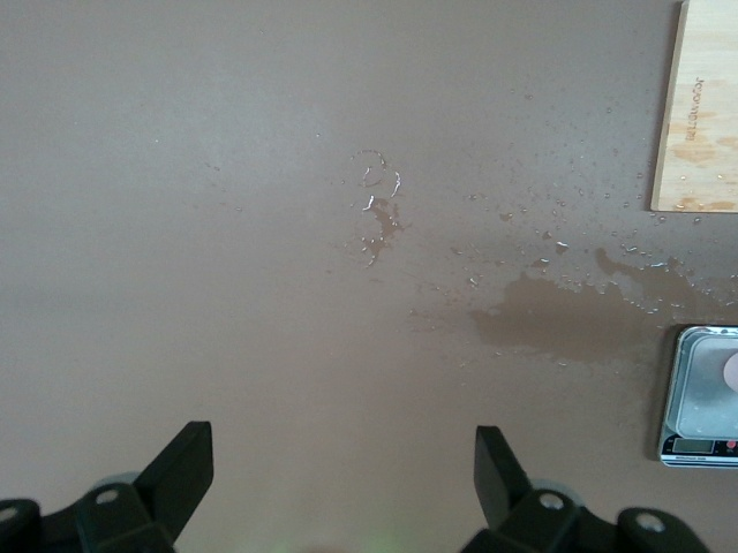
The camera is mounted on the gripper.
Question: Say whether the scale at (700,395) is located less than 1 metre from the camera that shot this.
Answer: yep

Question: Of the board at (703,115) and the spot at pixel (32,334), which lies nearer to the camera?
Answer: the board at (703,115)

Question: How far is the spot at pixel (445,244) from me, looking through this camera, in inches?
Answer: Its depth is about 22.6 inches.

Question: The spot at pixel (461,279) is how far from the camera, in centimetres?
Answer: It's 58.4 centimetres away.

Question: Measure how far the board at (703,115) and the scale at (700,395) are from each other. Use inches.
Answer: Around 13.7 inches, point to point.

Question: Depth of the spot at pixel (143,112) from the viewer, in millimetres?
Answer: 545 millimetres, roughly.

